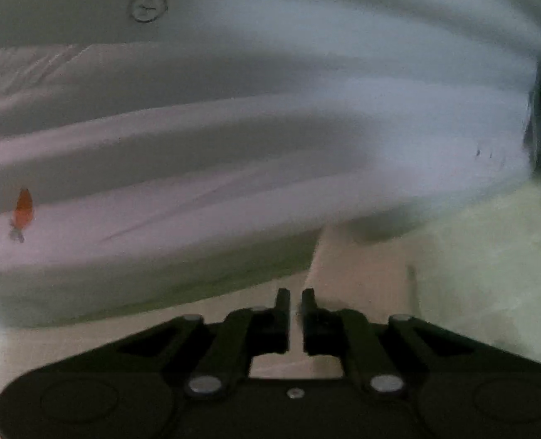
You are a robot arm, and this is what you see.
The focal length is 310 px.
The spot at pixel (x=458, y=202) appears at a camera distance of 24.0 centimetres.
The distance from the camera to the spot at pixel (x=416, y=178) is 24.2 centimetres.
The distance of the spot at pixel (x=202, y=375) from the spot at pixel (x=353, y=345) is about 3.7 centimetres.
From the camera's viewpoint, the closer of the spot at pixel (x=46, y=286) and the spot at pixel (x=353, y=345) is the spot at pixel (x=353, y=345).
Measured from the camera, the farther of the spot at pixel (x=408, y=333) and the spot at pixel (x=55, y=322) is the spot at pixel (x=55, y=322).
The camera is separated from the spot at pixel (x=202, y=375) by 5.9 centimetres.
